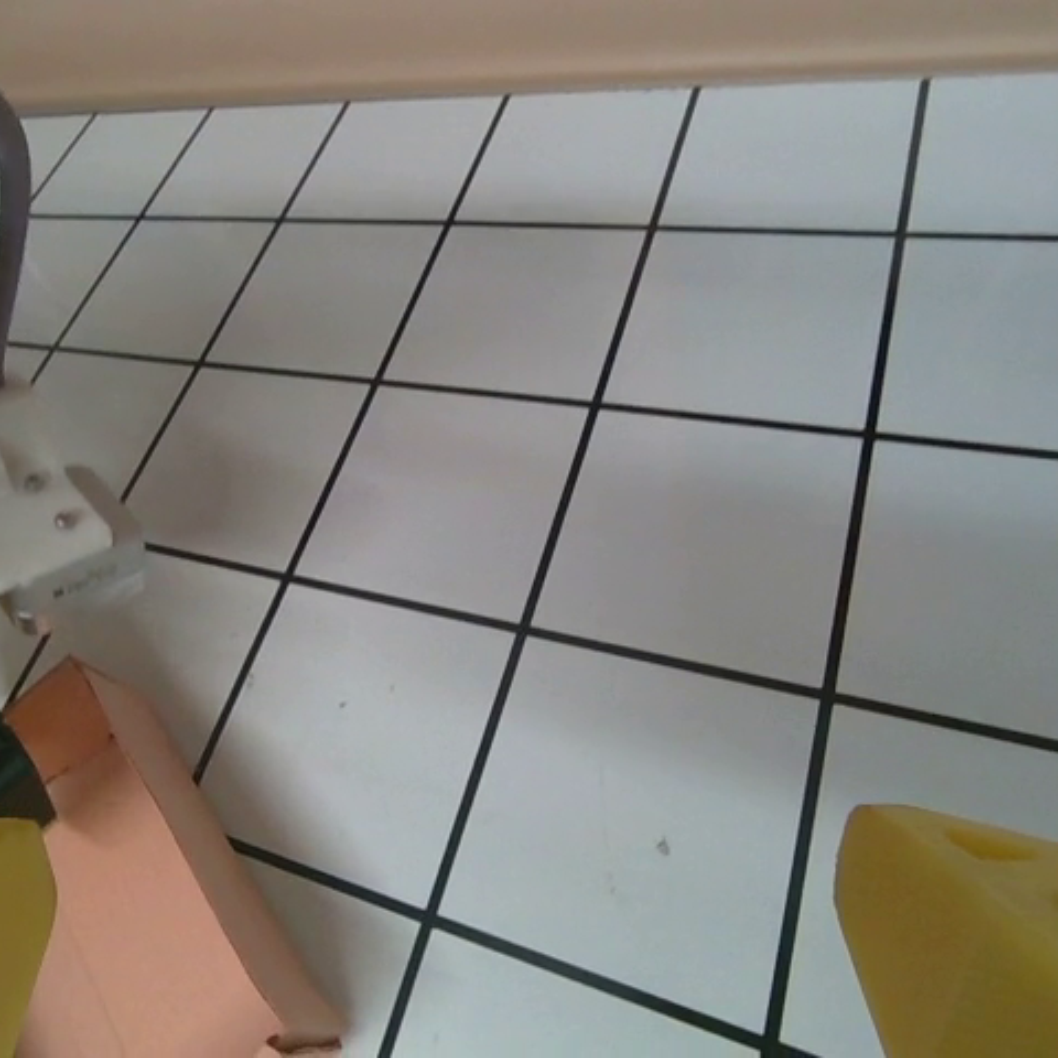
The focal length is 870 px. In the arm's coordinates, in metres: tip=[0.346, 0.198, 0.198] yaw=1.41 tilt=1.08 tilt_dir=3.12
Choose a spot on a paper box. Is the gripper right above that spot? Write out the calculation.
Paper box: pixel (168, 959)
Spot straight below the gripper: (619, 1023)
Error right in the picture ≈ -0.137 m
Error up in the picture ≈ 0.021 m
Picture right, in the arm's axes = (cos(yaw), sin(yaw)) = (cos(1.41), sin(1.41)) = (0.160, 0.987)
Picture up, in the arm's axes = (-sin(yaw), cos(yaw)) = (-0.987, 0.160)
Move = error right · picture right + error up · picture up = -0.137 · (0.160, 0.987) + 0.021 · (-0.987, 0.160) = (-0.043, -0.132) m
Target = tip + move = (0.346, 0.198) + (-0.043, -0.132) = (0.303, 0.066) m
Distance to move = √((-0.043)² + (-0.132)²) = 0.139 m
Lined up (within 0.02 m)? 0.139 ≥ 0.02, so no
